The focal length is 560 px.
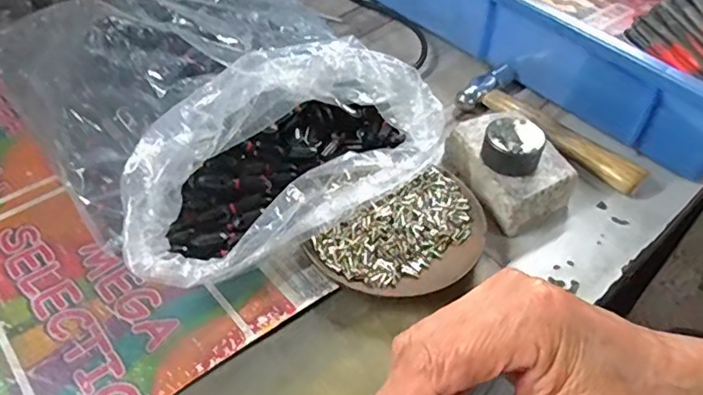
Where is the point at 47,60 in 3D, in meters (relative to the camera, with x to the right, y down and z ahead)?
(-0.209, -0.094, 0.387)

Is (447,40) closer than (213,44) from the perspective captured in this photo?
No

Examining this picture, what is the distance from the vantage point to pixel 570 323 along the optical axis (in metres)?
0.185

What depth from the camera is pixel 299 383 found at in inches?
11.59

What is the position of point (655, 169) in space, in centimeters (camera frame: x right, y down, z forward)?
(23.0, -2.2, 42.6)

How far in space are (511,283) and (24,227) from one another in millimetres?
309

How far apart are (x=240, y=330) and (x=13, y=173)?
8.38 inches

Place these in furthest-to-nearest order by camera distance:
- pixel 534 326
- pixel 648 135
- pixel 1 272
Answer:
pixel 648 135, pixel 1 272, pixel 534 326

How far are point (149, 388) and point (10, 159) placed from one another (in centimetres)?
22.0

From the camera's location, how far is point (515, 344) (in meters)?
0.182

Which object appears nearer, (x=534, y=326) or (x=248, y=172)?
(x=534, y=326)

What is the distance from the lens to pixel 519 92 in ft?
1.600

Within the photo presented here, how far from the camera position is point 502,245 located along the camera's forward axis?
14.43 inches

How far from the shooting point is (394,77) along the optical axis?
384mm

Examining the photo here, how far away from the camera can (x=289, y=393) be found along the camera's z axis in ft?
0.954

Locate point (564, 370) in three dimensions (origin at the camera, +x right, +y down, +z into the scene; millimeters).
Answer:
(70, 57, 184)

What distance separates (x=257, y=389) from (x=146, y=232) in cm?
10.2

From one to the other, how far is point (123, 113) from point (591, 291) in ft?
1.032

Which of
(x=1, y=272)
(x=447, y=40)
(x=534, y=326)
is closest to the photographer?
(x=534, y=326)

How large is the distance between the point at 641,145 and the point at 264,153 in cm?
28.2

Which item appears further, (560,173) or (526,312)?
(560,173)

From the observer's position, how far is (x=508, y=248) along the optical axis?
0.366m

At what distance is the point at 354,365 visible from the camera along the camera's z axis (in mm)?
302
